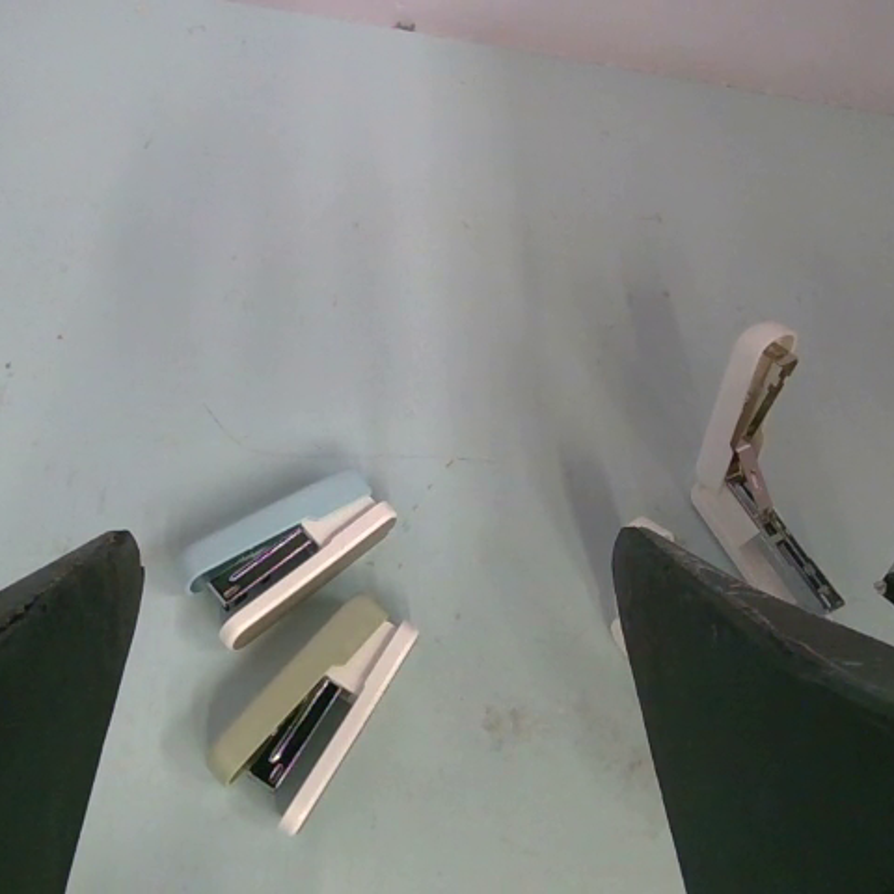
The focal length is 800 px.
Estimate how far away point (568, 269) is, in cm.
54.0
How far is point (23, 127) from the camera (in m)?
0.522
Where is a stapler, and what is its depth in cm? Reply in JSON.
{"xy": [293, 544], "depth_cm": 38.7}
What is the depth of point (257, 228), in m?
0.513
